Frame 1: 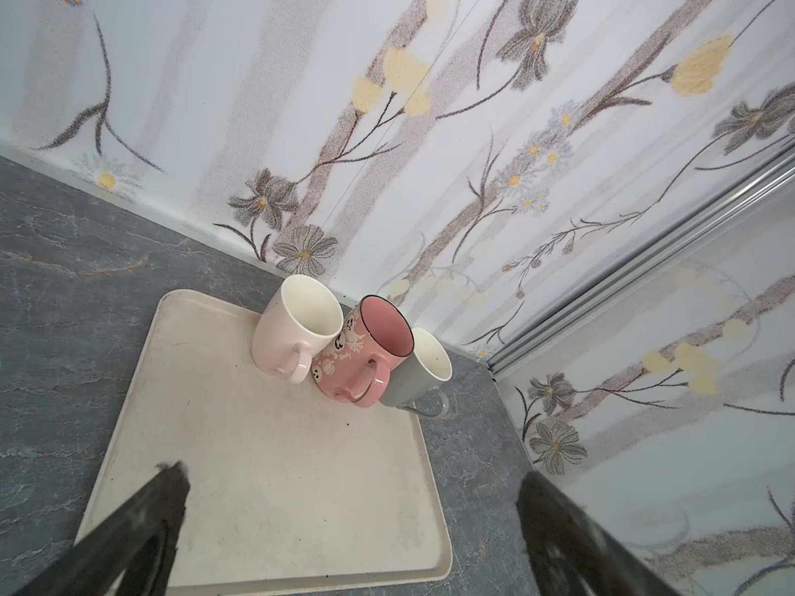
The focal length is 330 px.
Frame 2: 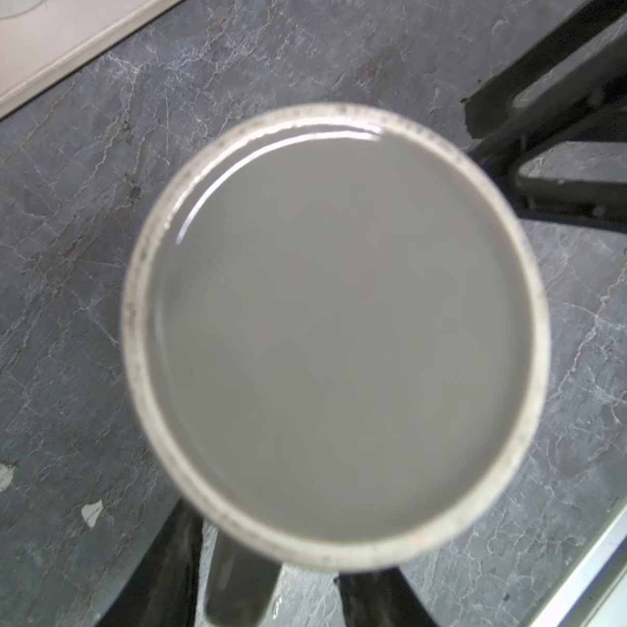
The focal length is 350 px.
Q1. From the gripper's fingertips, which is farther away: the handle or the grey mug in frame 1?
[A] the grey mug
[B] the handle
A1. [A]

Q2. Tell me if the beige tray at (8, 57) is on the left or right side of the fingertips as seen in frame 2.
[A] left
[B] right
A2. [A]

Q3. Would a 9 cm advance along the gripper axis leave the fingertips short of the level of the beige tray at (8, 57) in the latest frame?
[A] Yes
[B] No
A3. [A]

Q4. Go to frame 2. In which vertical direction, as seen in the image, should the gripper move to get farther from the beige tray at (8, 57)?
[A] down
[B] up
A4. [A]

